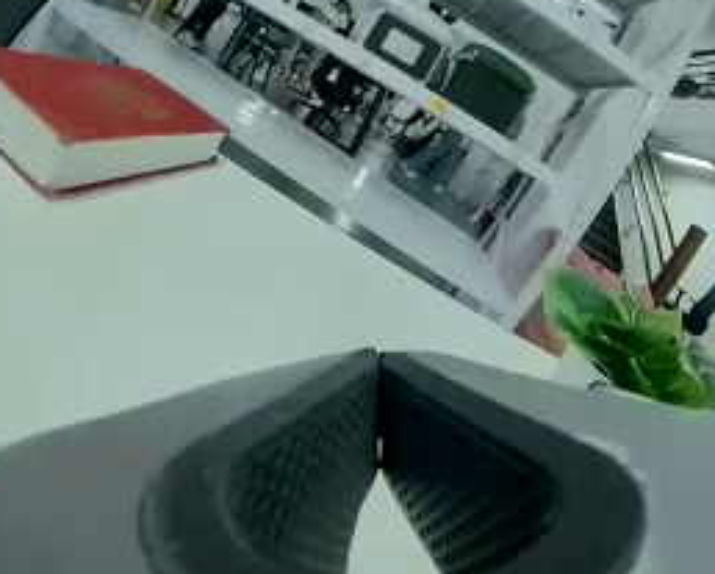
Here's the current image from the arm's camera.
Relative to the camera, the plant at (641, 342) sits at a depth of 31 centimeters.
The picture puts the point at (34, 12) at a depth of 46 centimeters.
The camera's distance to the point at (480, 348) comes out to 51 centimeters.
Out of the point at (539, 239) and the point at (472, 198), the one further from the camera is the point at (472, 198).
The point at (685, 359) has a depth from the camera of 30 centimeters.
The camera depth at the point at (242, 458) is 8 centimeters.
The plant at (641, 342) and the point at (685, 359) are 4 centimeters apart.
